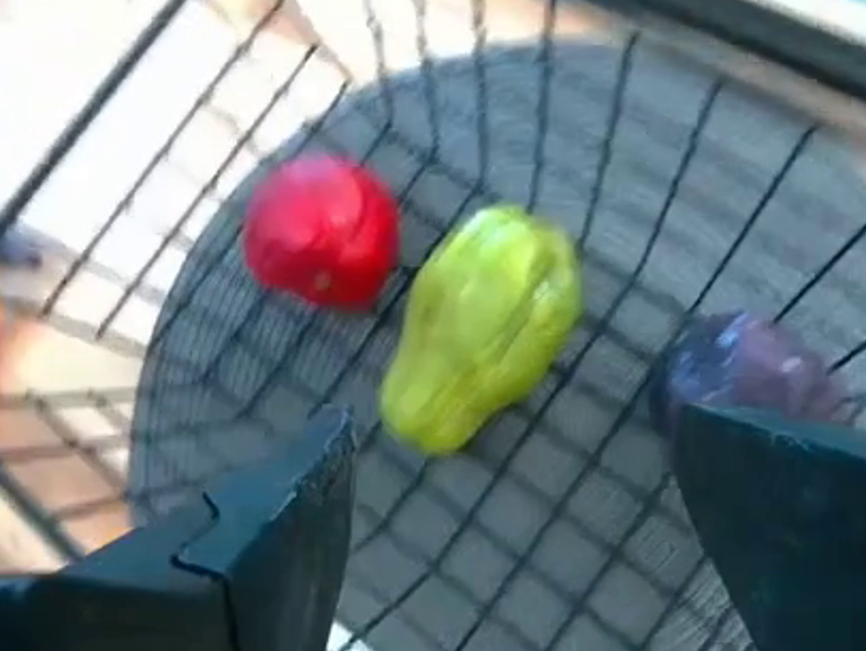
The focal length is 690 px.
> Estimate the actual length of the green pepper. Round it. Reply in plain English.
The longest side of the green pepper is approximately 10 centimetres.
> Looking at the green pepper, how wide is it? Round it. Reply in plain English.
The span of the green pepper from edge to edge is 6 centimetres.
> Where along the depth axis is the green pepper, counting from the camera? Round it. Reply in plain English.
In this image, the depth of the green pepper is roughly 26 centimetres.
